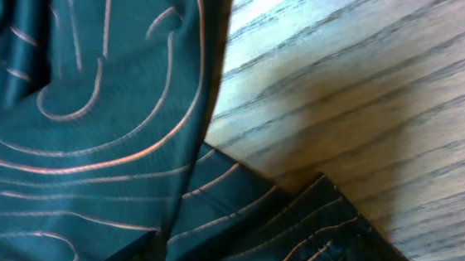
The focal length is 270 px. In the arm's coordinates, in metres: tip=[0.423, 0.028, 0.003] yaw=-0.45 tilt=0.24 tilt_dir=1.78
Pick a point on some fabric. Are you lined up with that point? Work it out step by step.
Fabric: at (108, 175)
Spot straight below the gripper: (257, 241)
Offset right in the picture ≈ -0.056 m
Offset up in the picture ≈ 0.023 m
Picture right, in the arm's axes = (cos(yaw), sin(yaw)) = (cos(-0.45), sin(-0.45)) = (0.900, -0.435)
Picture up, in the arm's axes = (-sin(yaw), cos(yaw)) = (0.435, 0.900)
Move = offset right * picture right + offset up * picture up = -0.056 * (0.900, -0.435) + 0.023 * (0.435, 0.900) = (-0.040, 0.045) m
New position = tip + move = (0.423, 0.028) + (-0.040, 0.045) = (0.383, 0.073) m
Distance to move = sqrt((-0.040)^2 + 0.045^2) = 0.060 m
Lined up (within 0.02 m)? 0.060 >= 0.02, so no
